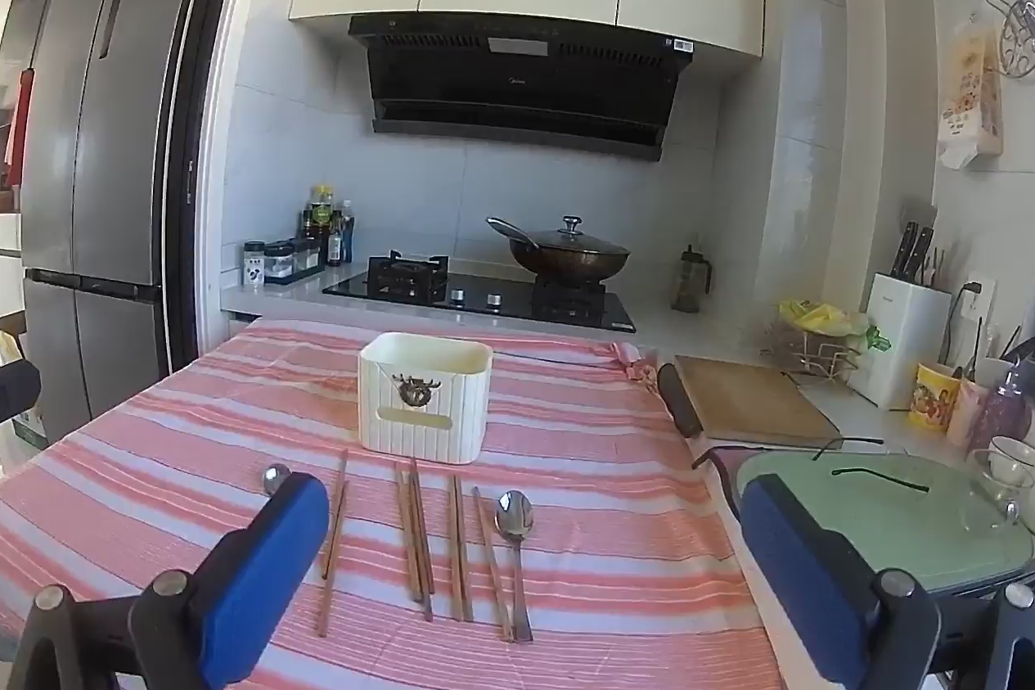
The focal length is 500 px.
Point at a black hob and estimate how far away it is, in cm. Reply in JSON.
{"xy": [425, 282], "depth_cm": 129.4}
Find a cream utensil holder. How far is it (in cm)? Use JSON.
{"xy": [425, 390], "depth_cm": 59.6}
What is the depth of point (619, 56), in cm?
118.3
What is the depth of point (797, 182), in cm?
102.5
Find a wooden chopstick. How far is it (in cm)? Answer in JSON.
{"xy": [483, 519], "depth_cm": 51.6}
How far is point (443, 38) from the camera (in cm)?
116.2
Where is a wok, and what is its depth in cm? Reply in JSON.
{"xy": [570, 257], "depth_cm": 119.4}
